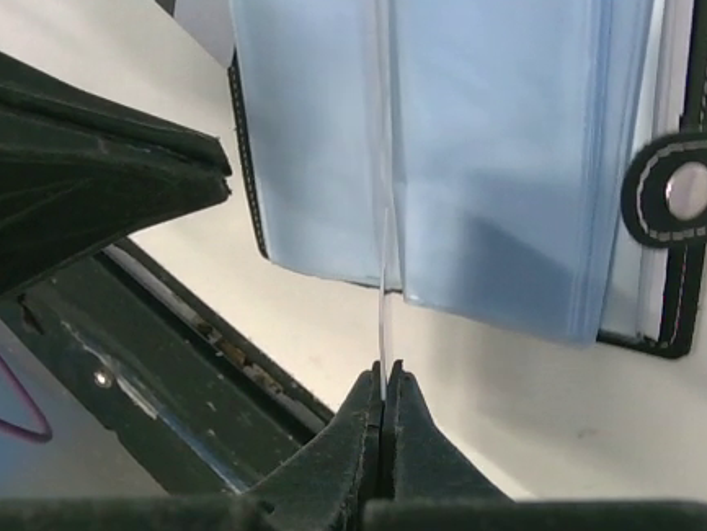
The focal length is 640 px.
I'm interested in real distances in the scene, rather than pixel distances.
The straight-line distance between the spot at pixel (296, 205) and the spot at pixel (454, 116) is 7.4 cm.
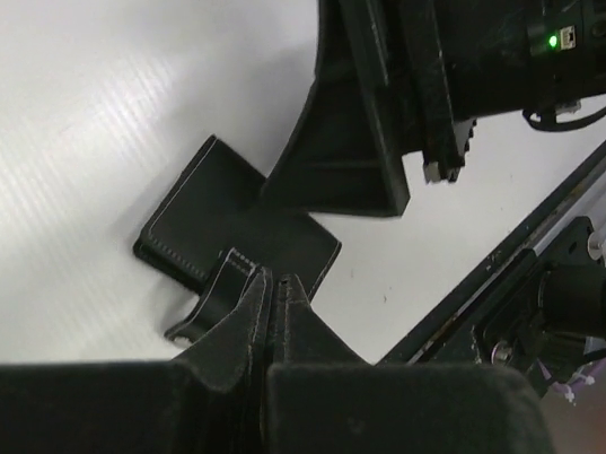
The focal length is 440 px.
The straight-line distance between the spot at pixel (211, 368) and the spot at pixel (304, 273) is 20.2 cm.
